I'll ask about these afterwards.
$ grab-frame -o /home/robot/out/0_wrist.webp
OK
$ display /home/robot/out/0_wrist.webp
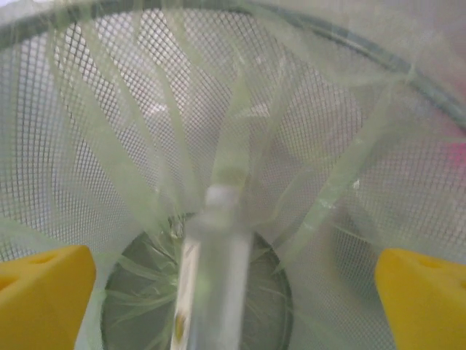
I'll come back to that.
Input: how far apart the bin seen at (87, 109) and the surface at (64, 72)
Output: Best guess: 2.6 cm.
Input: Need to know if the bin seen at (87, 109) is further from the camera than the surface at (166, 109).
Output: no
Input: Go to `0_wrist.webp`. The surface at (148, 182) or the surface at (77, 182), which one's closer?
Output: The closer one is the surface at (77, 182).
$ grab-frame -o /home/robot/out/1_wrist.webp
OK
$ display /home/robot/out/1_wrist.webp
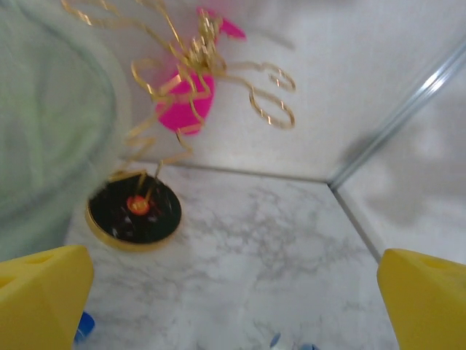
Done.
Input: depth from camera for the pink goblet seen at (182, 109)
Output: Depth: 42.7 cm.
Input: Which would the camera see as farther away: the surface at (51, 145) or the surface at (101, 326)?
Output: The surface at (101, 326) sits farther back.
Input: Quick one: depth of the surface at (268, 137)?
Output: About 65.2 cm from the camera.
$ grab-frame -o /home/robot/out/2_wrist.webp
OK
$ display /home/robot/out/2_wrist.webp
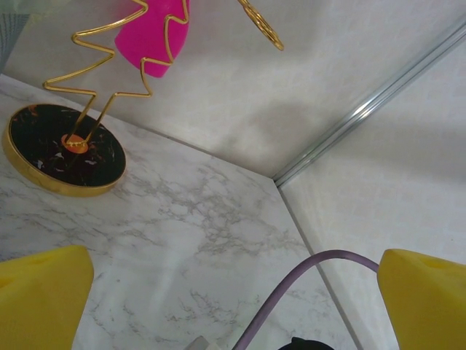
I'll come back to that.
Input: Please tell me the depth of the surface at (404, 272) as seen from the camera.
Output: About 8.1 cm from the camera.
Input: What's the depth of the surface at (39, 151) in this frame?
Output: That's 35.0 cm.
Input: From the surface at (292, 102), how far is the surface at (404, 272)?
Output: 62.3 cm
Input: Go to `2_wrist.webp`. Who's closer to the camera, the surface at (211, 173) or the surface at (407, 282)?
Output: The surface at (407, 282), I think.
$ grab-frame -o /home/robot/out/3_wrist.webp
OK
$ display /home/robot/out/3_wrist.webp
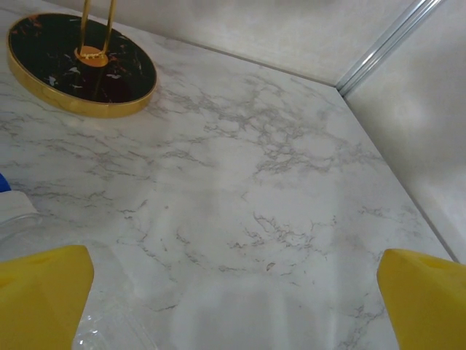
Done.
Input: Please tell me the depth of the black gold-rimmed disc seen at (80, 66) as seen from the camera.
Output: It's 30.9 cm away.
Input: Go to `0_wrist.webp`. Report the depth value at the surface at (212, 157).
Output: The depth is 25.7 cm.
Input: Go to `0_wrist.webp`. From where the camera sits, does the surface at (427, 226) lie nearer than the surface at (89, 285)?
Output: no
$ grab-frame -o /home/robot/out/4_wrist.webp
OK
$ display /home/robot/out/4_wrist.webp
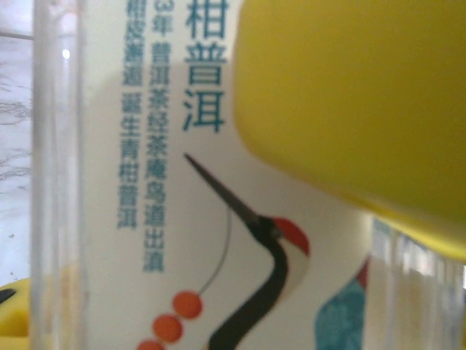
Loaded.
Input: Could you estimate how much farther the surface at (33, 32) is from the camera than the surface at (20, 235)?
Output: The gap is 18.5 cm.
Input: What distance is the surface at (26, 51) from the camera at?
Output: It's about 41.8 cm away.
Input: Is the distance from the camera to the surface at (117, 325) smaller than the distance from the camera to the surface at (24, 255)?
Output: yes
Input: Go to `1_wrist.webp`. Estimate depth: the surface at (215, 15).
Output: I'd say 40.7 cm.
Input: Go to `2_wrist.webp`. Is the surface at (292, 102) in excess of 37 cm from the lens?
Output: yes
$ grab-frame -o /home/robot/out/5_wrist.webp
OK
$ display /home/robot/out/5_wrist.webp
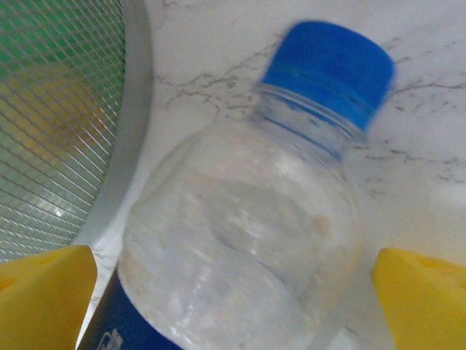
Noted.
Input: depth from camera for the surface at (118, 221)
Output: It's about 13.3 cm away.
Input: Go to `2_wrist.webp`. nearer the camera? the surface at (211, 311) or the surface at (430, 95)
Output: The surface at (211, 311).
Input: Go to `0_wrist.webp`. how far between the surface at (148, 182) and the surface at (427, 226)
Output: Around 21.3 cm.
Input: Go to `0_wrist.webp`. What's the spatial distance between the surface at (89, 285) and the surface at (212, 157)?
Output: Around 17.4 cm.
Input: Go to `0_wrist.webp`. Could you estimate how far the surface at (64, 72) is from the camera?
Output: It's about 14.4 cm away.
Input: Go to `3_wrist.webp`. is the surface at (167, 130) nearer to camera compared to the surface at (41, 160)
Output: no
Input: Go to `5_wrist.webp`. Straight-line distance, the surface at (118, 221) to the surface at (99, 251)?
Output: Looks like 2.0 cm.
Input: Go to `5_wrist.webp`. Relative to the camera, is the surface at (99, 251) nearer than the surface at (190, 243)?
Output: no
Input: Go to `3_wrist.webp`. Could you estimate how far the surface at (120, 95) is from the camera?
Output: Estimated at 31.5 cm.
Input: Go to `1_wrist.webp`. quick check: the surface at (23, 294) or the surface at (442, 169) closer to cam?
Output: The surface at (23, 294) is closer.
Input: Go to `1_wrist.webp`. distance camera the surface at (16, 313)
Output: Maybe 6.6 cm.
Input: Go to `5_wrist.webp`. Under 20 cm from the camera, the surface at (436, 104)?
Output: yes
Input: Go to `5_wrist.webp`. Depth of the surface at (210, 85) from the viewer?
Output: Roughly 11.4 cm.
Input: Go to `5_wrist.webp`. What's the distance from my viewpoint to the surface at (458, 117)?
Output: Depth: 8.3 cm.
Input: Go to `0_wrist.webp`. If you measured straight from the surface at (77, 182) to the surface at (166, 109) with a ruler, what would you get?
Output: Around 7.8 cm.
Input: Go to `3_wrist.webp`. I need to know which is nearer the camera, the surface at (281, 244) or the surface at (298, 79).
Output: Closer: the surface at (281, 244)
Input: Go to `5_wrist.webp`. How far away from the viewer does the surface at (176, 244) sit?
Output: Maybe 7.6 cm.
